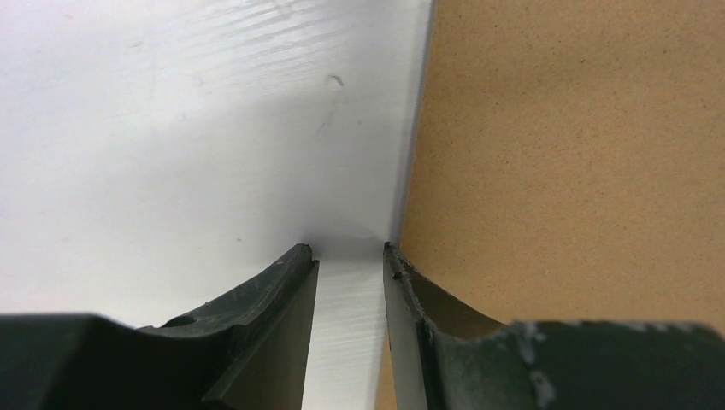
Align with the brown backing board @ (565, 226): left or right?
right
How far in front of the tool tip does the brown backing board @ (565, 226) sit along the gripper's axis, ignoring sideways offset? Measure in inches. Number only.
0.2
